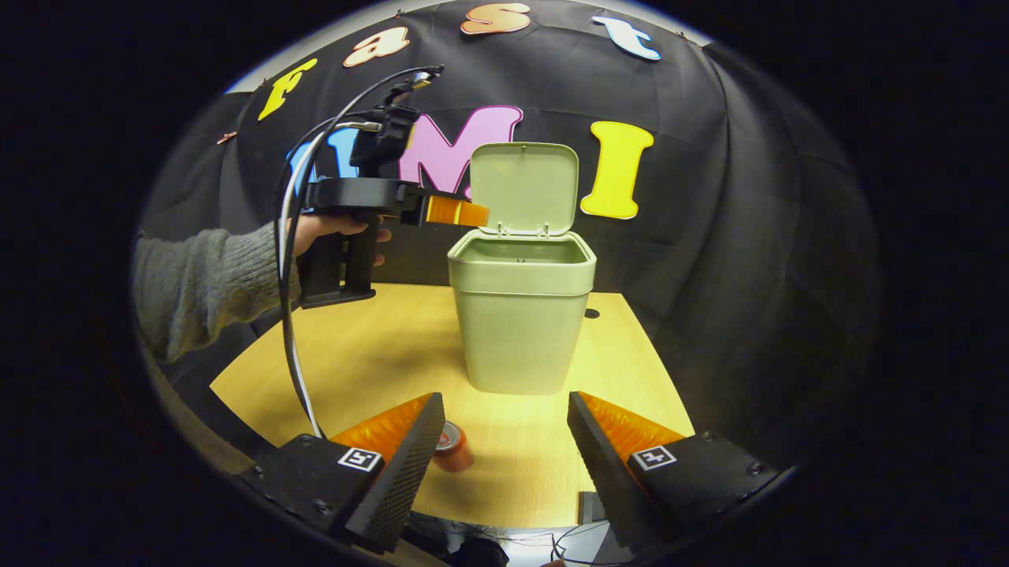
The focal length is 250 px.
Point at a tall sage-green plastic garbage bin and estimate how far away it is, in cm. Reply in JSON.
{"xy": [523, 333], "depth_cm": 35.1}
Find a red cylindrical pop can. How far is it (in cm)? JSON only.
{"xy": [453, 455], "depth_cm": 23.4}
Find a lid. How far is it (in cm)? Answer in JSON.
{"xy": [523, 172], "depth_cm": 40.5}
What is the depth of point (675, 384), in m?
0.656
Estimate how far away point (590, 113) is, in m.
0.428
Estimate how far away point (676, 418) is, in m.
0.322
